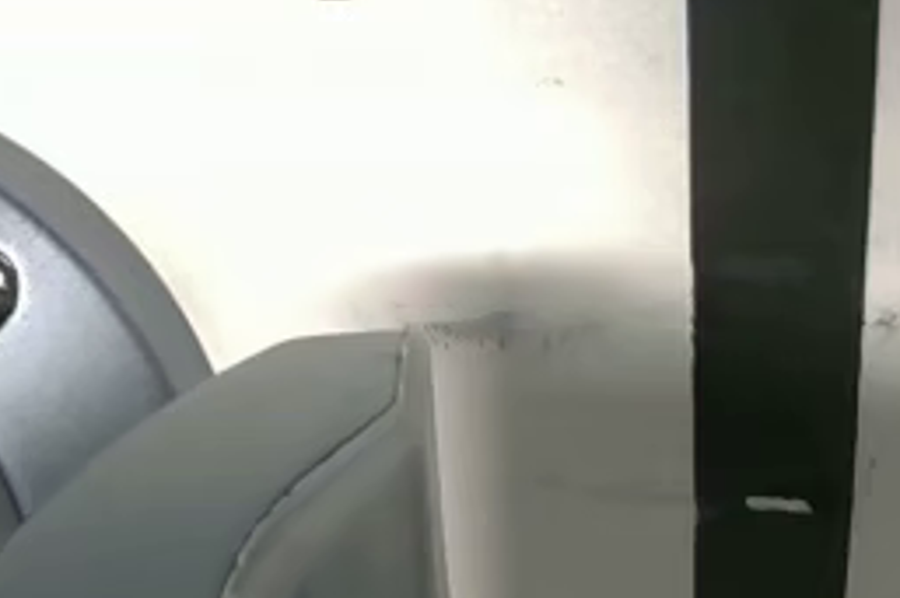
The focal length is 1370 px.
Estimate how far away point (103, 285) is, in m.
0.175
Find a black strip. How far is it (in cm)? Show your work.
Location: (782, 326)
Edges: (695, 340), (859, 348)
Apparent span = √((859 − 695)² + (348 − 340)²) = 164 px
True span ≈ 1.9 cm
Distance = focal length × true span ÷ apparent span = 1370 × 1.9 ÷ 164 = 15.9 cm
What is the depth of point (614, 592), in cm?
19.1
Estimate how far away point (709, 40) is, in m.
0.149
